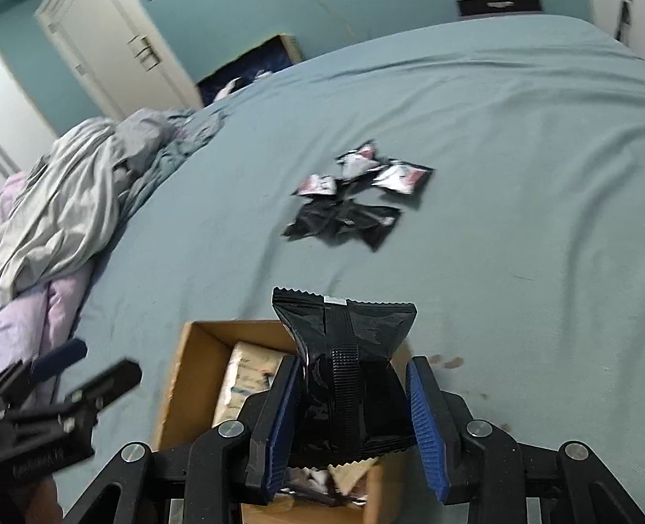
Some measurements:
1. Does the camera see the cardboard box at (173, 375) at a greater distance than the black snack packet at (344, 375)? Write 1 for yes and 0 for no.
1
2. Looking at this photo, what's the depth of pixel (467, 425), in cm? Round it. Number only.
7
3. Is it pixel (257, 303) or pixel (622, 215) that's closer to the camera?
pixel (622, 215)
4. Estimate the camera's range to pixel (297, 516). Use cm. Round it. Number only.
16
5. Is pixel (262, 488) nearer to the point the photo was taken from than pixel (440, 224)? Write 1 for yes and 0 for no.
1
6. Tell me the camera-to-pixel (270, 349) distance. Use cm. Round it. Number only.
28
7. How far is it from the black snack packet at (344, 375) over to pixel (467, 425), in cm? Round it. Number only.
5
